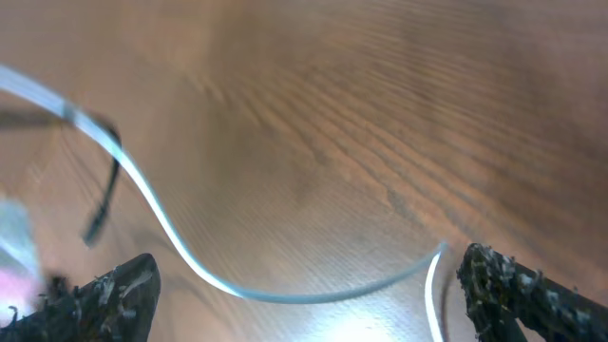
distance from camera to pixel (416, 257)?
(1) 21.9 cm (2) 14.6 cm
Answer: (1)
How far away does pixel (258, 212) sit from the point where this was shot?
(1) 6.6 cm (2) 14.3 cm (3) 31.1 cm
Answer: (3)
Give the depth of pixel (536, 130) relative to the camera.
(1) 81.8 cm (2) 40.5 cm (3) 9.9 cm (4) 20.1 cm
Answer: (4)
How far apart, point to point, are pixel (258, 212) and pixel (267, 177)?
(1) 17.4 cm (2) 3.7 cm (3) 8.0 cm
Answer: (2)
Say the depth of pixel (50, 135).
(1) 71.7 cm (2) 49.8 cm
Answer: (1)
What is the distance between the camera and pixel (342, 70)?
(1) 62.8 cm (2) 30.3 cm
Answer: (2)
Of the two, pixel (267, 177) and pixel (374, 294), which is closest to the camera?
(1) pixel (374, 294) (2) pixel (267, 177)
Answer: (1)
